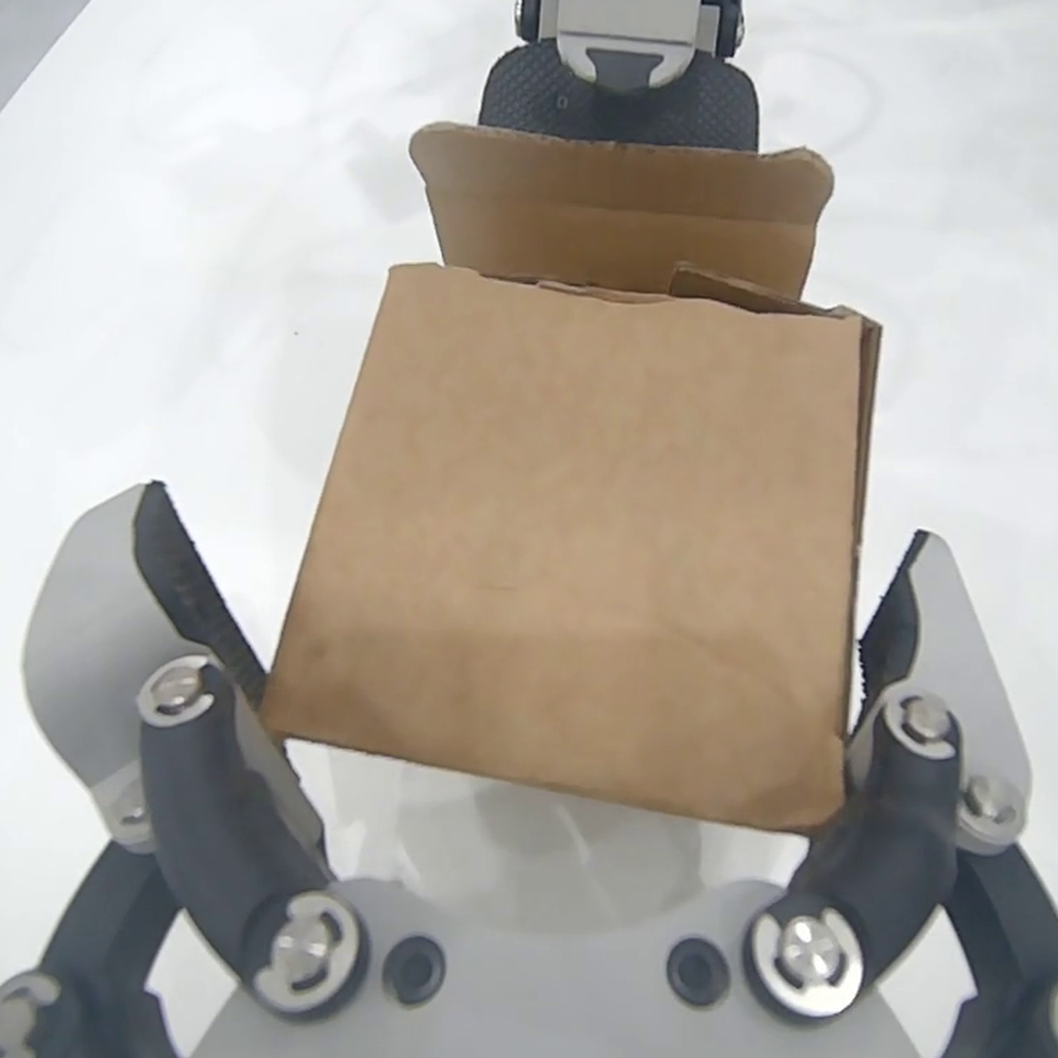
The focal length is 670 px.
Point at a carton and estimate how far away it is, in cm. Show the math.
Location: (607, 456)
Opposite edges: (349, 405), (860, 506)
Apparent size = √((860 - 349)² + (506 - 405)²) = 521 px
Actual size ≈ 8.3 cm
Depth = focal length × actual size / apparent size = 670 × 8.3 / 521 = 10.7 cm
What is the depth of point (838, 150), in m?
0.258
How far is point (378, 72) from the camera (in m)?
0.282
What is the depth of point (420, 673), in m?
0.092
